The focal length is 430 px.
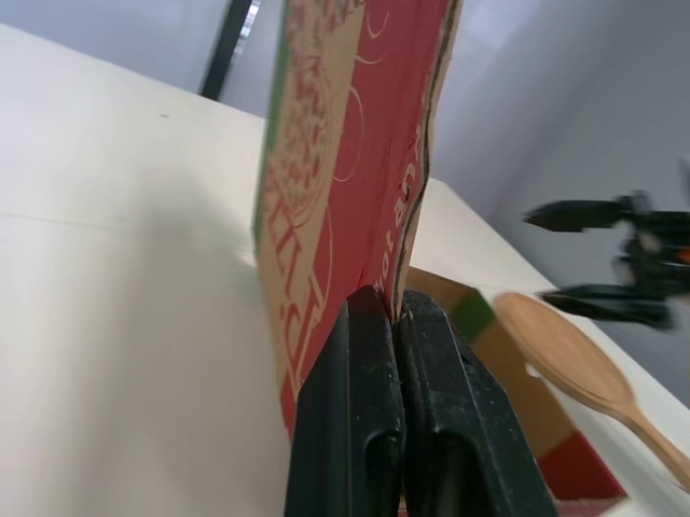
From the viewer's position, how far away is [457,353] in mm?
68

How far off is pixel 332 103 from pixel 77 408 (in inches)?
6.84

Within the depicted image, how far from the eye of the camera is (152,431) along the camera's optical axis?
7.73 inches

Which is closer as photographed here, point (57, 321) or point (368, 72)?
point (368, 72)

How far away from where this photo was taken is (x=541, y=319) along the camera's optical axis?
0.514 meters

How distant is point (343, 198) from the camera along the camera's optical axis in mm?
137

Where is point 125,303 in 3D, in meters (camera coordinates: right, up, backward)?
(-0.131, -0.026, -0.252)

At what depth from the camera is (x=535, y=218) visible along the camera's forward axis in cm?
34.1

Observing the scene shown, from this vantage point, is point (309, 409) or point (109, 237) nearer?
point (309, 409)

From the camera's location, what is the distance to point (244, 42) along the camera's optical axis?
792 millimetres

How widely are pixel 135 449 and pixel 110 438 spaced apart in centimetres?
1.2

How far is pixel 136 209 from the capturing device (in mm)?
335

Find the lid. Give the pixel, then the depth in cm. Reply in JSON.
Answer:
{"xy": [333, 140], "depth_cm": 15.2}

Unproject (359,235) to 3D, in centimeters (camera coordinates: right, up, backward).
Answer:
(0.4, 0.7, -11.9)

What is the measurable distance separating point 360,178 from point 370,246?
0.028 meters

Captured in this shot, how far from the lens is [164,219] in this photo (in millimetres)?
341

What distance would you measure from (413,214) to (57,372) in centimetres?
20.0

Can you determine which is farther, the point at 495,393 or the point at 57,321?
the point at 57,321
